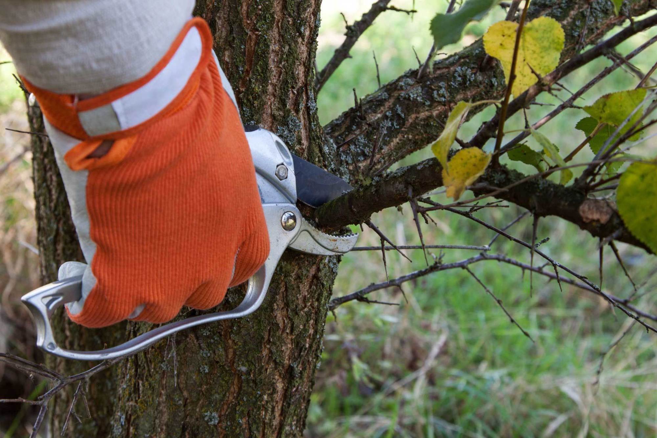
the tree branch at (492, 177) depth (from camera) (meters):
0.451
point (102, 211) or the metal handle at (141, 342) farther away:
metal handle at (141, 342)
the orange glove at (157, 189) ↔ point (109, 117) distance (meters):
0.047
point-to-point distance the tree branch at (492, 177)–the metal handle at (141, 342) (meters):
0.226
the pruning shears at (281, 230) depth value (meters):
0.551
